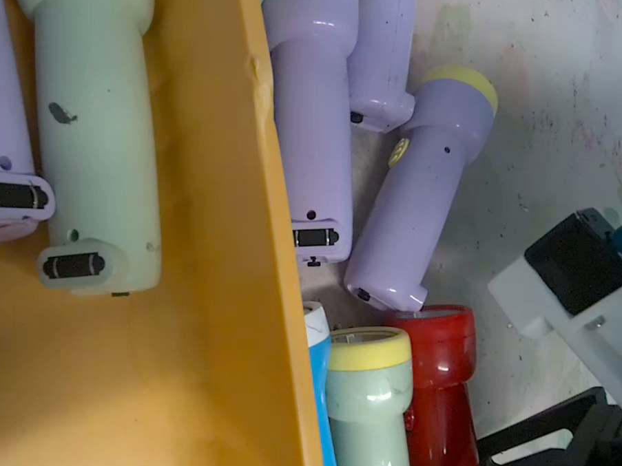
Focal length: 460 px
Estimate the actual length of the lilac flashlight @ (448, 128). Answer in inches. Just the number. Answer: 4.8
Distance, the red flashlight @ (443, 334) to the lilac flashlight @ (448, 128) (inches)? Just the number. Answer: 3.8
